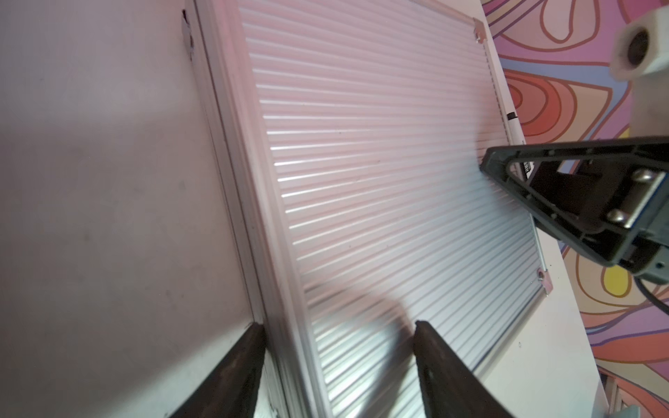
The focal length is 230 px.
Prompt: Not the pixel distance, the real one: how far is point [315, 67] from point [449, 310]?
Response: around 0.114m

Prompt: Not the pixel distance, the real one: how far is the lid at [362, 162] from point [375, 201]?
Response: around 0.016m

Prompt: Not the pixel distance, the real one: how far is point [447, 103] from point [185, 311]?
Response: around 0.168m

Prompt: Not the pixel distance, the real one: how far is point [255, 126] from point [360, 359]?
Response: around 0.080m

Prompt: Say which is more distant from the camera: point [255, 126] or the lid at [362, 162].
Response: the lid at [362, 162]

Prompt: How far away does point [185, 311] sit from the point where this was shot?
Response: around 0.107m

